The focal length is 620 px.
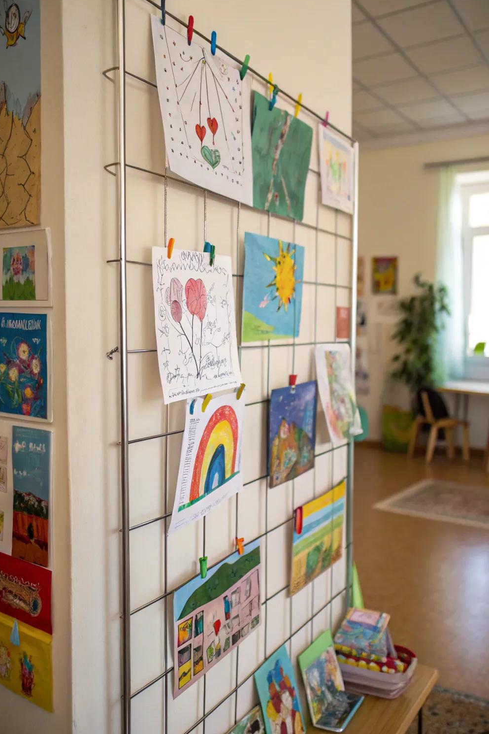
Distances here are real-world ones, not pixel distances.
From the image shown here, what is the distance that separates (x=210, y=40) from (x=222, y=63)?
0.05 meters

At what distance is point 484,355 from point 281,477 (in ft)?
16.4

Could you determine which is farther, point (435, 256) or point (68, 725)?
point (435, 256)

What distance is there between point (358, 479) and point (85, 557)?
4.16 m

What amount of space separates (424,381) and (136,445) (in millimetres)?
5072

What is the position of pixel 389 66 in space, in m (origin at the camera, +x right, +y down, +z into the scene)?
(0.98, -2.03, 4.19)

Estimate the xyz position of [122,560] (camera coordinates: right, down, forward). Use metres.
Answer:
(-0.20, 0.31, 1.00)

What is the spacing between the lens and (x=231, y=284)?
1215mm

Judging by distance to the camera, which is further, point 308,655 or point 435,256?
point 435,256

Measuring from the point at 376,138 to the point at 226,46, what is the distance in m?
5.14

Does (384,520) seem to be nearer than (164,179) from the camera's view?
No

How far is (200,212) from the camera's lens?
1164 millimetres

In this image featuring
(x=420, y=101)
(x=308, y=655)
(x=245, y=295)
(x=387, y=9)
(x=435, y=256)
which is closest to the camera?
(x=245, y=295)

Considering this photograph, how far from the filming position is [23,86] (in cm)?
97

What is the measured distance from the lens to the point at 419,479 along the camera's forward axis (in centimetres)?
494

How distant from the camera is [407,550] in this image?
11.3 ft

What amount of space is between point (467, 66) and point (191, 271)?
156 inches

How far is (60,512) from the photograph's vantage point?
0.96m

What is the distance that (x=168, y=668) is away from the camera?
111cm

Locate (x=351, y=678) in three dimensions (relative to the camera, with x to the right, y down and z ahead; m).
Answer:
(0.29, 0.84, 1.65)

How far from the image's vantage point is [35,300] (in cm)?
96

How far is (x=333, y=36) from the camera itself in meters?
1.64

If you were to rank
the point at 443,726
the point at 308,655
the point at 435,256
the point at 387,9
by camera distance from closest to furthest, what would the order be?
the point at 308,655
the point at 443,726
the point at 387,9
the point at 435,256
